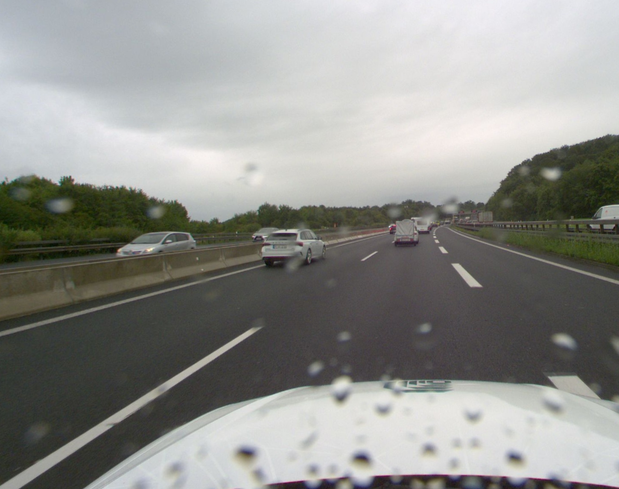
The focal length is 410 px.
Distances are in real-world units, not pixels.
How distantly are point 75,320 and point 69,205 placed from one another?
7728 cm

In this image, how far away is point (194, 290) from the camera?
1159cm

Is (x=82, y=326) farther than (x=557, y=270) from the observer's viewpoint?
No

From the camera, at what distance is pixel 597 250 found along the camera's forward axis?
517 inches

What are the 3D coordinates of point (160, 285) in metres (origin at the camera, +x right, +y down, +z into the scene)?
(-3.78, 1.08, 12.68)

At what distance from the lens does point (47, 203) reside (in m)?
76.3

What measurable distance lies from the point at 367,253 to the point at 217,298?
13.8 meters

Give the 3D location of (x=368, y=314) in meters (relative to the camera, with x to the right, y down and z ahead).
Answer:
(1.08, 1.19, 7.19)

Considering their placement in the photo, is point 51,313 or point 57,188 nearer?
point 51,313

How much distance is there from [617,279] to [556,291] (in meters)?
2.82

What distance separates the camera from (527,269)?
12109mm

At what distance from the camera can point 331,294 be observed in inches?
376

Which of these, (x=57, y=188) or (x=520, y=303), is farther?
(x=57, y=188)

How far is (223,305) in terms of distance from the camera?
901 cm

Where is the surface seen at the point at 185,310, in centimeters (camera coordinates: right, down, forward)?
(-216, 121, 876)

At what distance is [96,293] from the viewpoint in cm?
1101

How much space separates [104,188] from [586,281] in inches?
3528

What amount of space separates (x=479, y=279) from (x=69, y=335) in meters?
8.60

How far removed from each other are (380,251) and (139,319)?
56.6ft

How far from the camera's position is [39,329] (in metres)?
7.98

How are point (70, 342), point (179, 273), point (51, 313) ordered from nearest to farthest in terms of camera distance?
point (70, 342)
point (51, 313)
point (179, 273)

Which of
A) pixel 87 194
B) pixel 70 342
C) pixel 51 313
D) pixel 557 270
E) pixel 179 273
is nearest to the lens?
pixel 70 342

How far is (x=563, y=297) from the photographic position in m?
7.32
